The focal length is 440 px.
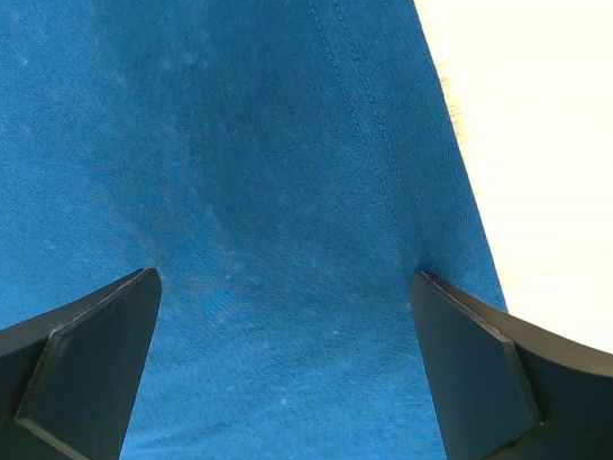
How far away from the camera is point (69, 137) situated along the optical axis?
0.486 feet

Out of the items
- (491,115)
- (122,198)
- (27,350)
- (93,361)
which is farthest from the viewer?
(122,198)

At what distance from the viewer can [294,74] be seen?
0.428ft

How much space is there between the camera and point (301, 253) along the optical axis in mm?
155

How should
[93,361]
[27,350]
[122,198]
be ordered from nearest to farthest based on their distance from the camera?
[27,350]
[93,361]
[122,198]

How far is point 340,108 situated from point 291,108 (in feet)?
0.049

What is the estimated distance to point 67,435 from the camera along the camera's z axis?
90mm

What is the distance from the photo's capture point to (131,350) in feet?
0.409

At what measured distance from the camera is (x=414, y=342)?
0.164 m

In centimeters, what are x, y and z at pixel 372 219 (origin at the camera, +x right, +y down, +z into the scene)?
(2.2, -0.4, 14.6)

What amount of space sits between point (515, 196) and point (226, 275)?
10.2cm

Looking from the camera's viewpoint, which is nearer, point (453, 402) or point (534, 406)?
point (534, 406)

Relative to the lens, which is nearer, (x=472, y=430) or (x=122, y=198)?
(x=472, y=430)

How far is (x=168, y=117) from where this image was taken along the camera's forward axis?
14.1 centimetres

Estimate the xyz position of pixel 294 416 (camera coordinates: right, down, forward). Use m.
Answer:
(-0.005, 0.080, 0.188)

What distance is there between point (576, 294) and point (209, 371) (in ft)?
0.463

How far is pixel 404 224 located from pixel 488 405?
64mm

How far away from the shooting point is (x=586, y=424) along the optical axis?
6.4 centimetres

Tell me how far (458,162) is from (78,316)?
11.3cm

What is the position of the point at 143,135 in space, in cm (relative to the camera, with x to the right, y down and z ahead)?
(-5.5, -3.2, 14.5)

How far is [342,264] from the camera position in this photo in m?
0.155

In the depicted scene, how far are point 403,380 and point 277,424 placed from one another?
6.0 centimetres
